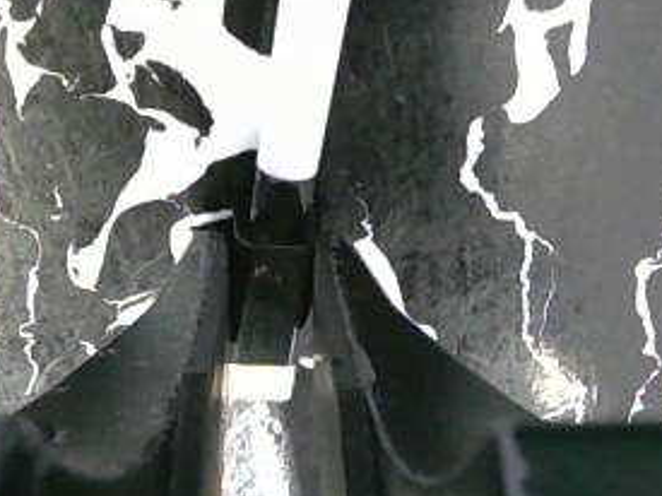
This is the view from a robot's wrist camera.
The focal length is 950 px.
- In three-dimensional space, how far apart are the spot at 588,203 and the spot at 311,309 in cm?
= 4.9
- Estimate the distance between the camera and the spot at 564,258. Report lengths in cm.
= 16.4
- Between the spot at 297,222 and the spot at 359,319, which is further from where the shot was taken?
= spot at 297,222
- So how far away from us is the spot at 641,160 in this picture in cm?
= 15.5
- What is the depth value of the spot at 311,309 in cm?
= 15.5
